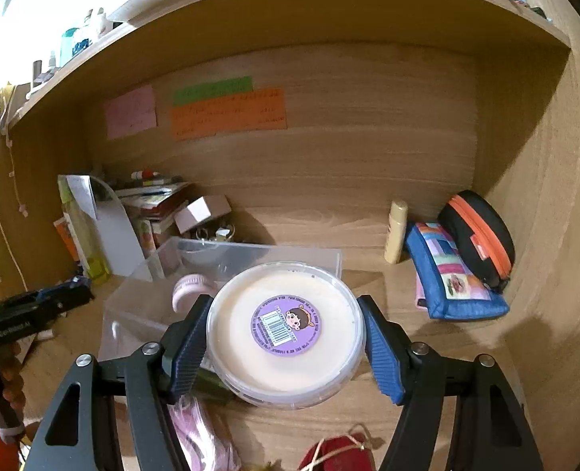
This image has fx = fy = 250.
What's the camera's distance to the point at (457, 88) (mm)? A rough figure will do.
Somewhere near 264 mm.

Can you tell how far the point at (318, 115) is from the camera (mm)? A rough figure will do.
The camera is 335 mm from the point at (318, 115).

Which one is closer up, the point at (168, 233) or the point at (389, 98)?
It looks like the point at (389, 98) is nearer.

How far does the camera sit from the point at (317, 421) (mm)? A rough figure will do.
Looks like 182 mm.

Are the camera and the point at (147, 347) less than 40 mm apart?
no

